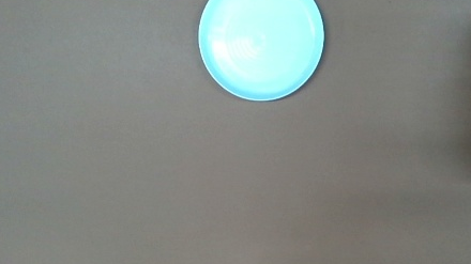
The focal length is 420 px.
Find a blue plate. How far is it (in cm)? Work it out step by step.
Pixel: (260, 32)
Opposite edges: (199, 35), (323, 35)
Span in the image = 323 - 199 = 124 px
Actual span ≈ 18.5 cm
Depth = focal length * actual span / span in the image = 420 * 18.5 / 124 = 62.7 cm
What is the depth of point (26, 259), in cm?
71.6
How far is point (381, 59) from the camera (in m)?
0.629
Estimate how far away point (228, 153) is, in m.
0.666
